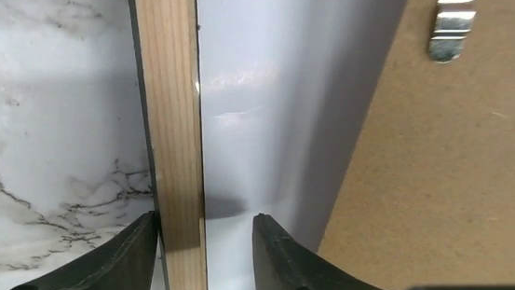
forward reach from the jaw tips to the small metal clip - 30 mm
